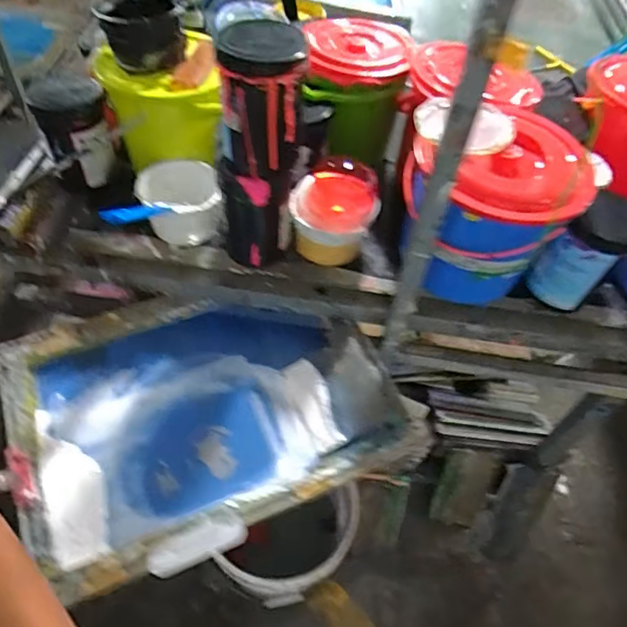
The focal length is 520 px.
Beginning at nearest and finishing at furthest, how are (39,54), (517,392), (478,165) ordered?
(478,165), (517,392), (39,54)

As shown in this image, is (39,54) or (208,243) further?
(39,54)

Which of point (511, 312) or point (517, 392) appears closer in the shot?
point (511, 312)

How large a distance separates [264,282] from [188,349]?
0.165 meters

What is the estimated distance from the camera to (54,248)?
0.822 m

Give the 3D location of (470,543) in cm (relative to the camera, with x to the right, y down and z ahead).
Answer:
(39.1, 57.4, 130.3)

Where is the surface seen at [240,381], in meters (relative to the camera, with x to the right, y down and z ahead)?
(-0.114, 0.107, 0.819)

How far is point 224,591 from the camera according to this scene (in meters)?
1.198

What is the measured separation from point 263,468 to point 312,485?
3.07 inches

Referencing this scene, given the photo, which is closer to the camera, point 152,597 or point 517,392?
point 152,597

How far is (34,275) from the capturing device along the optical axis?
2.833ft

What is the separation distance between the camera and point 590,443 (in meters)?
1.480

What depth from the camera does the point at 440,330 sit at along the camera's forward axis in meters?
0.832

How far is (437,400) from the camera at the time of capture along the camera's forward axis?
52.85 inches

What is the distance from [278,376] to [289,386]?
0.088 ft

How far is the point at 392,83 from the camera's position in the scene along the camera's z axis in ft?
2.681

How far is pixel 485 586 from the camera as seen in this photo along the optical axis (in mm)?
1251

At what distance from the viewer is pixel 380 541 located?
4.182ft

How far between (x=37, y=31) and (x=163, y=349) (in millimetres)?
1698

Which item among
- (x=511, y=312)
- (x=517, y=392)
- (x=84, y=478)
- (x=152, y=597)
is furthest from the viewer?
(x=517, y=392)

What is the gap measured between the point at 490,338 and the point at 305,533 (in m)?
0.658

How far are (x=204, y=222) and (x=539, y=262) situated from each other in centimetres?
50.0

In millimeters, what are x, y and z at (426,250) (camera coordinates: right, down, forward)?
(150, -84, 692)
